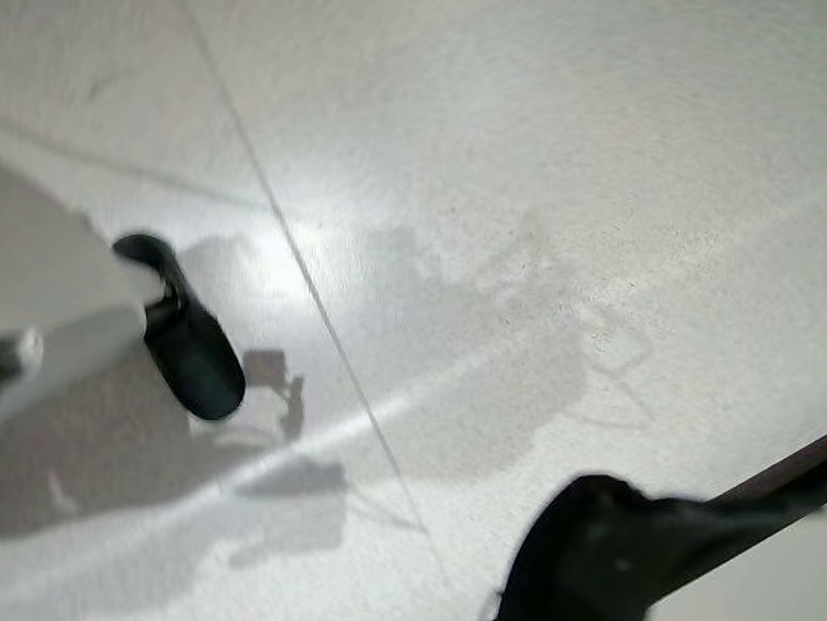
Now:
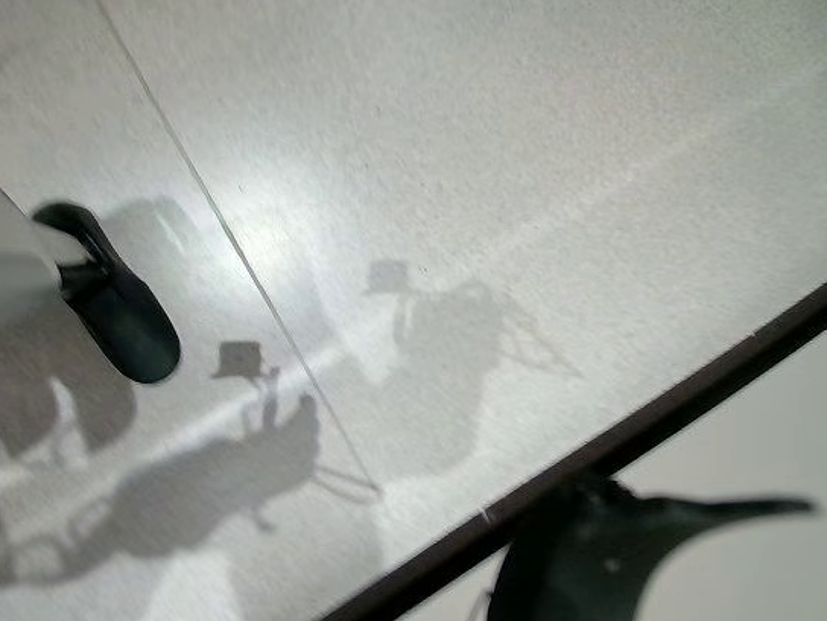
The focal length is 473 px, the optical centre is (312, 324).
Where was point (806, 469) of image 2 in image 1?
out of view
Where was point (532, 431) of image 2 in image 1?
hidden
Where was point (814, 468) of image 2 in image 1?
out of view
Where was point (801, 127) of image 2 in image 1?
out of view
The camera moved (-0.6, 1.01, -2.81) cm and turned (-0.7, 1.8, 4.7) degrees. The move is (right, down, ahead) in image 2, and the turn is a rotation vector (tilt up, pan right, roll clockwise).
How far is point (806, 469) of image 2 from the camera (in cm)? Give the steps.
Match in image 1: out of view, so can't triangulate
Depth by eye ~ 29.6 cm
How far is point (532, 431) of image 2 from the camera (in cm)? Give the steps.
Match in image 1: hidden, so can't triangulate
Depth by eye ~ 29.2 cm
